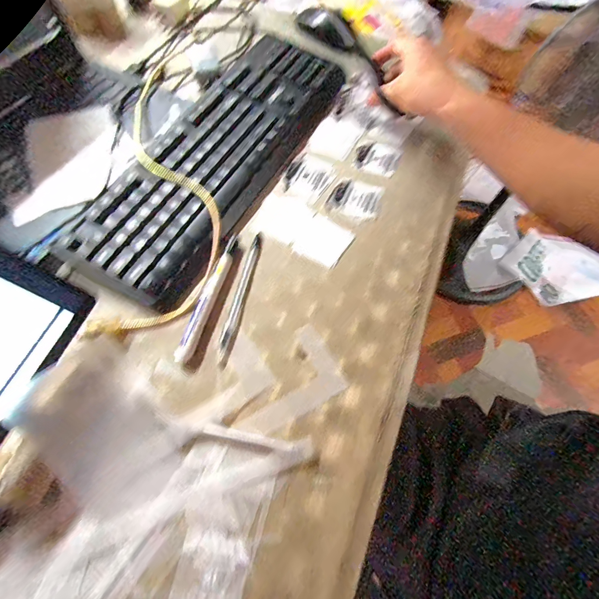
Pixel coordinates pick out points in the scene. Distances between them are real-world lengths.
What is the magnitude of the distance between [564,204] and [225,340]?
373 millimetres

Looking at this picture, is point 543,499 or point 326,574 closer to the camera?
point 326,574

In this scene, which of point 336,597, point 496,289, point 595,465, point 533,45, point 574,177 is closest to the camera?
point 336,597

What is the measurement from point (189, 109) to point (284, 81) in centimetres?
13.7

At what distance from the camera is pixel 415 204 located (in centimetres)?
41.3

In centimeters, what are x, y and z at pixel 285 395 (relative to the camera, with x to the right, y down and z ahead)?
(-1.2, 8.6, 30.3)

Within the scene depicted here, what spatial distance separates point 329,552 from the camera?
0.255 m

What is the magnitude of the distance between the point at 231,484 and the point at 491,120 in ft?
1.430

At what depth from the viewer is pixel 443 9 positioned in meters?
1.804

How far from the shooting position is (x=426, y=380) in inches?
43.52

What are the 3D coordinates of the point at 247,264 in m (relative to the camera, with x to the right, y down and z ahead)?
(-0.057, -0.038, 0.365)

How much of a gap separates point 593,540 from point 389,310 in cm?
33.9

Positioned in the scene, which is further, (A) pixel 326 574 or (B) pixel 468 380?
(B) pixel 468 380

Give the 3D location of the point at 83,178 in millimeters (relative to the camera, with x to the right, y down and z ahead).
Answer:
(-255, -143, 399)

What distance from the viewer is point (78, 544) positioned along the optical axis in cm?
25.0

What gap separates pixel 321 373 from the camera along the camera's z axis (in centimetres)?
31.2

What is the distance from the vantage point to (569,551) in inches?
14.53

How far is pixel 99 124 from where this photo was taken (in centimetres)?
43.8

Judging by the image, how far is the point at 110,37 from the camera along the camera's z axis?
22.20 inches

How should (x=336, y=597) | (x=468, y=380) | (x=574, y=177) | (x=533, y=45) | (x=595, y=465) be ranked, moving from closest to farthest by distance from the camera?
(x=336, y=597)
(x=574, y=177)
(x=595, y=465)
(x=468, y=380)
(x=533, y=45)

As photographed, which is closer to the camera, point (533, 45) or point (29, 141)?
point (29, 141)

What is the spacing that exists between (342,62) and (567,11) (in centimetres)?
197.9

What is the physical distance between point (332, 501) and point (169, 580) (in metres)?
0.128
